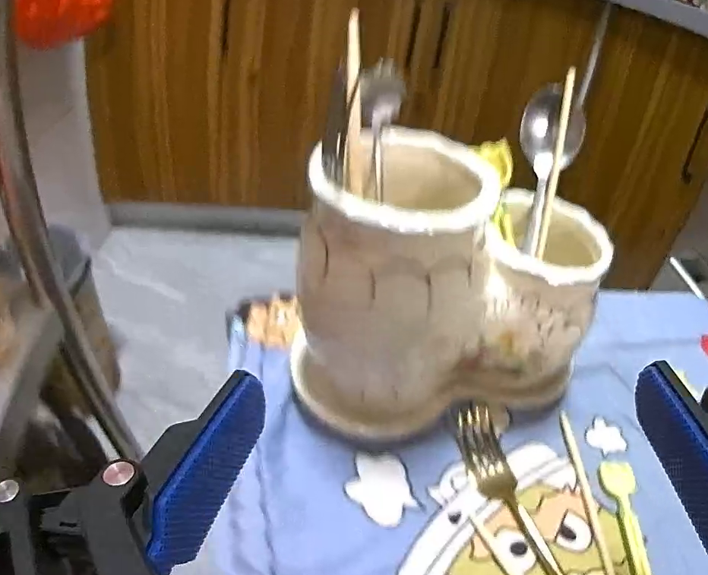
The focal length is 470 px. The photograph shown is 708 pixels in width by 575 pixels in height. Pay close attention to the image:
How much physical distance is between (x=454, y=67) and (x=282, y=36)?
38.2 centimetres

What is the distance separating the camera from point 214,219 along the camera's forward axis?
1.187 m

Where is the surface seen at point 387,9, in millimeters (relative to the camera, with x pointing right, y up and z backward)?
(47, 565, -840)

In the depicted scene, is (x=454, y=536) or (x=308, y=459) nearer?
(x=454, y=536)

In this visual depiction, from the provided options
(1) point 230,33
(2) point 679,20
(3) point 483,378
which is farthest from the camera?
(1) point 230,33

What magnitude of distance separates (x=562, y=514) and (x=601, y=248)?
157 millimetres

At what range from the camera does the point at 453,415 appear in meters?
0.279

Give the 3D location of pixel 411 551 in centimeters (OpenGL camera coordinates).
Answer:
(2.3, -13.8, -21.6)

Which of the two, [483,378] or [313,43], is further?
[313,43]

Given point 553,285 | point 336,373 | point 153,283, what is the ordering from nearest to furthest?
point 553,285
point 336,373
point 153,283

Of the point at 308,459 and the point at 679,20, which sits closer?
the point at 308,459

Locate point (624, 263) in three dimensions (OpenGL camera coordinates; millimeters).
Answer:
(529, 41, -812)

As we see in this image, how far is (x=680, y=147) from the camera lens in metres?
0.629

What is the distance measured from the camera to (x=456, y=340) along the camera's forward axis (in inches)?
8.43

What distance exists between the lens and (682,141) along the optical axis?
0.620 metres

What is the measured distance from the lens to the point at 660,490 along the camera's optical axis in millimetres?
234

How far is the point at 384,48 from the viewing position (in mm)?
898

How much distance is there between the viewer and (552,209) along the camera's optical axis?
0.849 ft

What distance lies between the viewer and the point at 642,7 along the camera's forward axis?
655 mm

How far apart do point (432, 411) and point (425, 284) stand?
103 millimetres

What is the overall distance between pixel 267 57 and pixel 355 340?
0.887m

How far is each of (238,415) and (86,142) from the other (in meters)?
1.144

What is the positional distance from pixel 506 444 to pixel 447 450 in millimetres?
38
